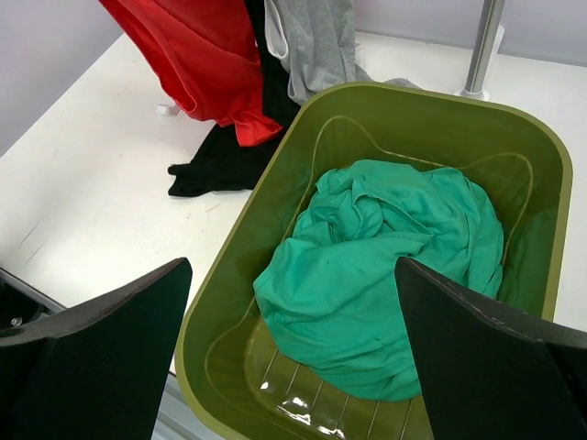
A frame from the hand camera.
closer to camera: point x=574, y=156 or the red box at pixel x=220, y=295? not in frame
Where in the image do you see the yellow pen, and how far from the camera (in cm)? not found
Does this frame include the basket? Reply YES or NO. YES
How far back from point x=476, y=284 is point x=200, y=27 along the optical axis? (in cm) 7.5
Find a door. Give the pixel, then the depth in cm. no door in view
